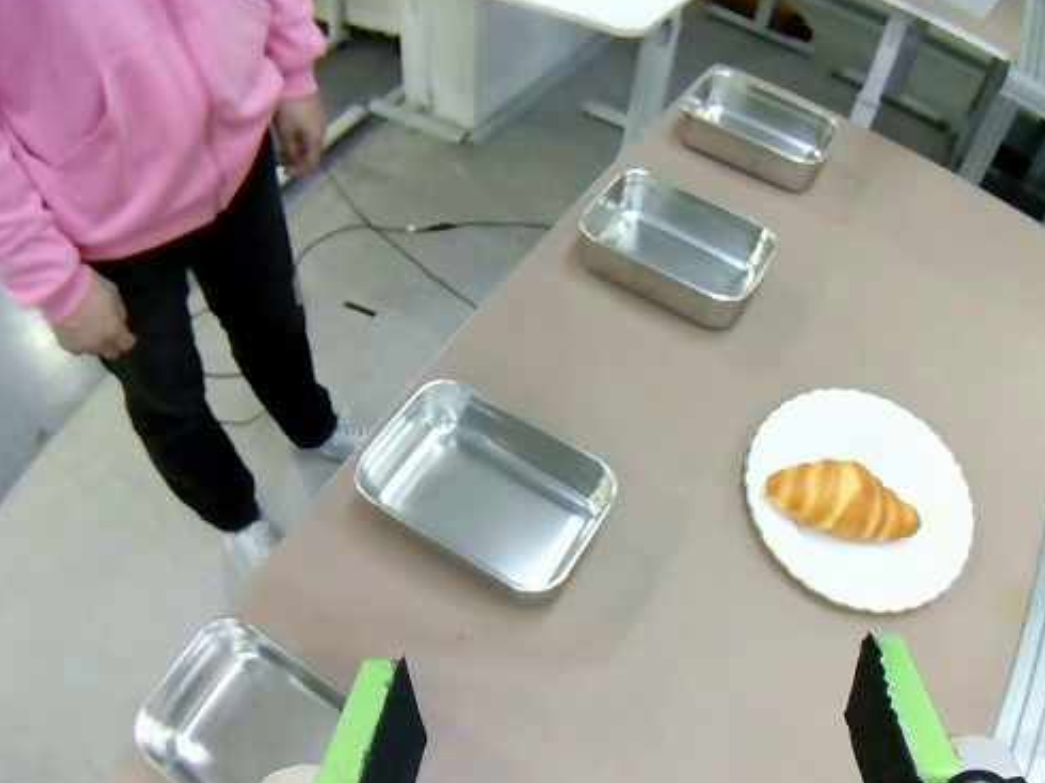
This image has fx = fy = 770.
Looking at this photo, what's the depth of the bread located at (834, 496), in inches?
The camera is 25 inches from the bread located at (834, 496).
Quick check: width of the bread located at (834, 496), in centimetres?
About 7 centimetres.
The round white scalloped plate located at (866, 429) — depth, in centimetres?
Roughly 70 centimetres from the viewpoint.
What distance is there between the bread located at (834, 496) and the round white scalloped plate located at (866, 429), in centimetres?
I get 11 centimetres.
